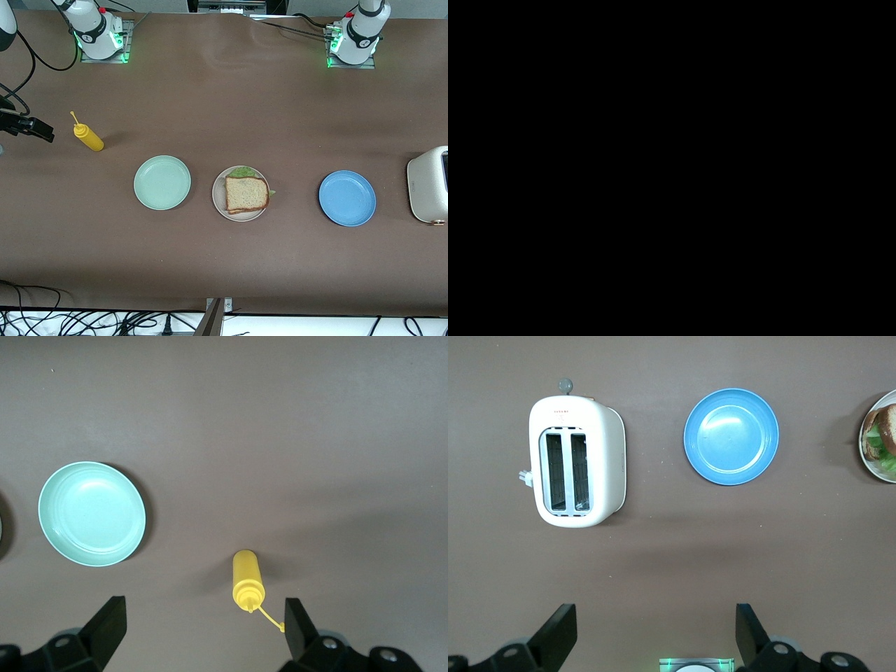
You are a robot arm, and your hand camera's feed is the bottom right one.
| vertical fingertip jog to the white toaster at (577, 461) in wrist frame | 114mm up |
| the white toaster at (577, 461) sideways distance from gripper | 158mm to the left |
| the white toaster at (577, 461) depth from viewpoint | 471mm |
